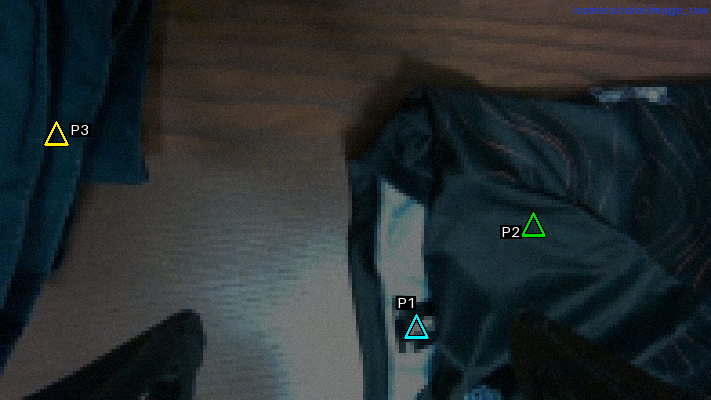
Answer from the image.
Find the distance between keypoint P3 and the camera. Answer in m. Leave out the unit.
0.124
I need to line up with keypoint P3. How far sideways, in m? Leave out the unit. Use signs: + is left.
+0.104
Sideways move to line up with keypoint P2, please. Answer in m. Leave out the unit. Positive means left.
-0.104
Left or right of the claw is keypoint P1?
right
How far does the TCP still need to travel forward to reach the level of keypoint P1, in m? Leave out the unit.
0.091
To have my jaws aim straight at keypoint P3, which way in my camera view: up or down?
up
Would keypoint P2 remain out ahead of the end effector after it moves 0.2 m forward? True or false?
false
